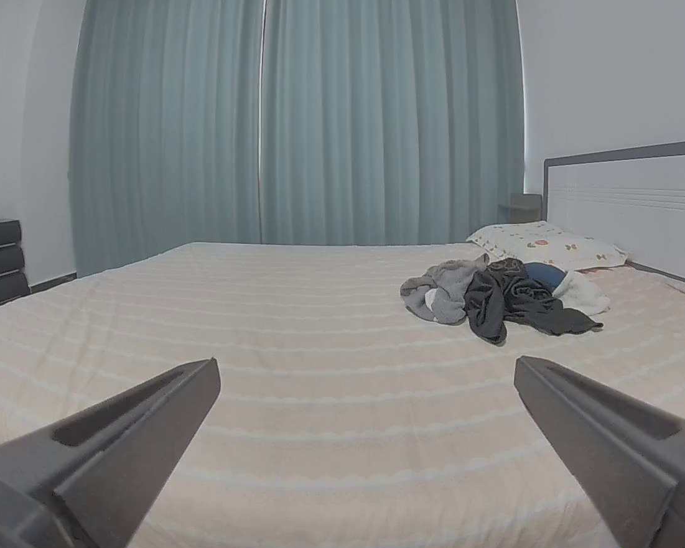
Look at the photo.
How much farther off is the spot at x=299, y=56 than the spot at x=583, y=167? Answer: about 53 cm
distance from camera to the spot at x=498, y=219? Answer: about 192 cm
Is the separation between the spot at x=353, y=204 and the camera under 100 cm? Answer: no
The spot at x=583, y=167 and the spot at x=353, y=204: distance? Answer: about 128 cm
